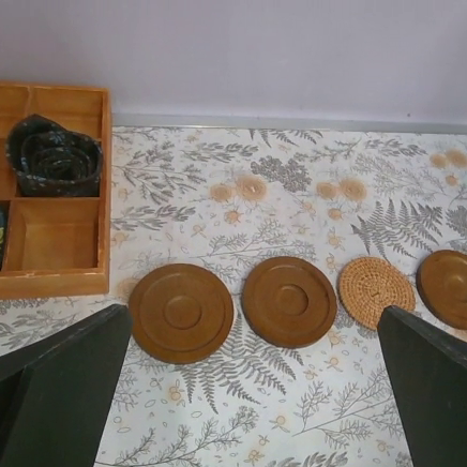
[request] is the bare woven coaster @ 372,286 more right than the gripper fingers
Write 1 for yes and 0 for no.
[reply] 1
[request] From the tips of the fingers, how far forward along the approach axis is the bare woven coaster @ 372,286?
[reply] About 220 millimeters.
